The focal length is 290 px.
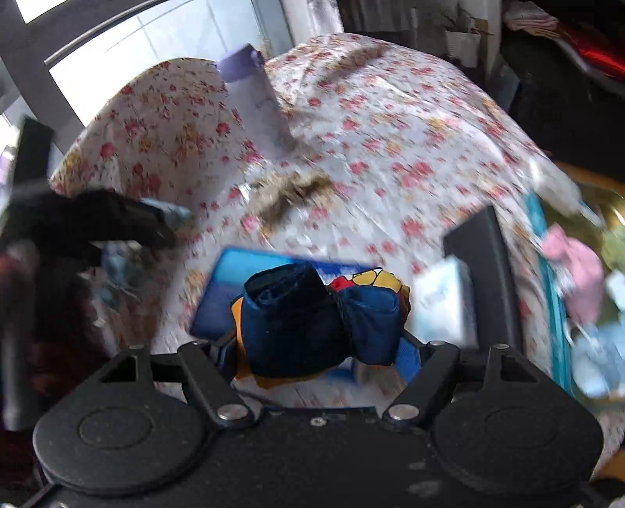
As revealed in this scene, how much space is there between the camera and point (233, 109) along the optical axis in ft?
1.494

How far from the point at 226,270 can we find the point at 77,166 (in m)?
0.244

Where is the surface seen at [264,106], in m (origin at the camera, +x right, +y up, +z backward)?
(-0.078, 0.210, -0.362)

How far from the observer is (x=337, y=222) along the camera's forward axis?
33.7cm

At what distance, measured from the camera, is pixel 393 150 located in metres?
0.386

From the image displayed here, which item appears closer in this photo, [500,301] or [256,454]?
[256,454]

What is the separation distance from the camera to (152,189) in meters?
0.336

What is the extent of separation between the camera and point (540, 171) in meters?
0.266

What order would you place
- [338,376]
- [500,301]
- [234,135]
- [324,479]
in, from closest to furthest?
[324,479] < [500,301] < [338,376] < [234,135]

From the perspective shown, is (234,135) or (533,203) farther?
(234,135)

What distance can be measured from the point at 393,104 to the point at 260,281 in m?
0.456

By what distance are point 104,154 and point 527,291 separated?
0.514 m

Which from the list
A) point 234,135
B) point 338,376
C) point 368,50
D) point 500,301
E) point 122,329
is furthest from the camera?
point 368,50

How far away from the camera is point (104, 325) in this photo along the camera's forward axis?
9.82 inches

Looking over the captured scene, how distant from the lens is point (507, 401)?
5.2 centimetres

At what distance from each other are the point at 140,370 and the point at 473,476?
84mm

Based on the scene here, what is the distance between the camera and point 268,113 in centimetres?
37.6

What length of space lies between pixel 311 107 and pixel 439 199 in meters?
0.289

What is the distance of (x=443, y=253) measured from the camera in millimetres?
279

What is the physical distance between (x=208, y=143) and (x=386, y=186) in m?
0.280

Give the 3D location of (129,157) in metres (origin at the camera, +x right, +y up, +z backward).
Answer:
(-0.248, 0.130, -0.305)

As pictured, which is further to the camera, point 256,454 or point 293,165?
point 293,165

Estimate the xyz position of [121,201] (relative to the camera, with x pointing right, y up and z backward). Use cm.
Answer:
(-12.9, 3.6, -15.5)
